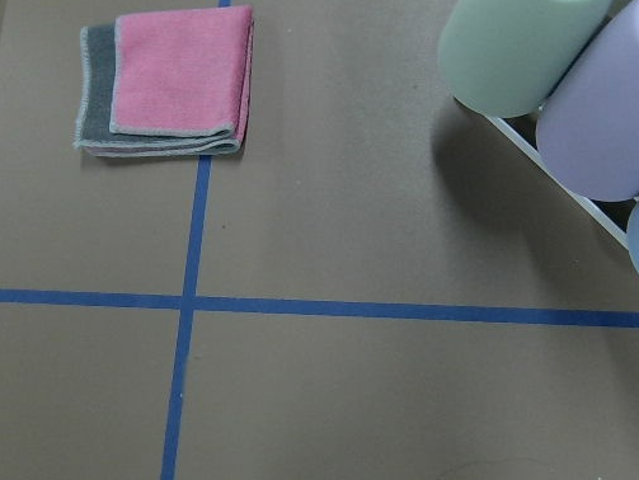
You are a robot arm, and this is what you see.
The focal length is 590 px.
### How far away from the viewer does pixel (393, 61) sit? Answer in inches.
17.4in

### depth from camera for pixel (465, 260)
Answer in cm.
39.7cm

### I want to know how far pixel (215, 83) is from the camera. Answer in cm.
45.0cm

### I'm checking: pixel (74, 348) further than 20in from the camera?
no

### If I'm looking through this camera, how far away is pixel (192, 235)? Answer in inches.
17.3in

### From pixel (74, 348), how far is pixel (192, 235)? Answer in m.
0.119m

